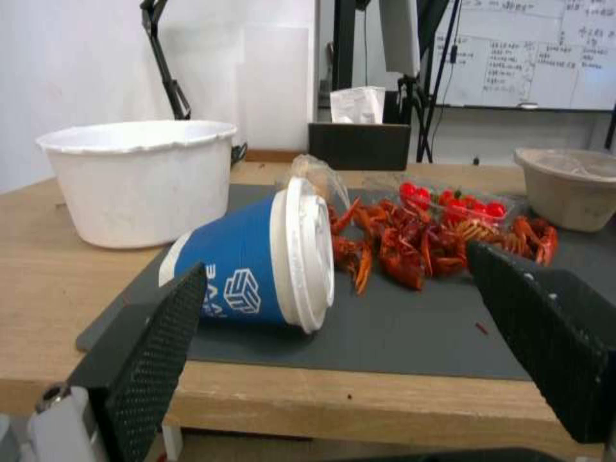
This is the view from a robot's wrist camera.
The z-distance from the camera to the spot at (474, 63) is 229.0 cm.
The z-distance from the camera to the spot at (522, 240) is 31.8 cm.
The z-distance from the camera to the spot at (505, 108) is 238.0 cm.
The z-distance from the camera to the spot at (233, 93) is 77.5 cm.
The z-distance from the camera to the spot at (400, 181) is 63.9 cm.
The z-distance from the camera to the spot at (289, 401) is 19.0 cm.
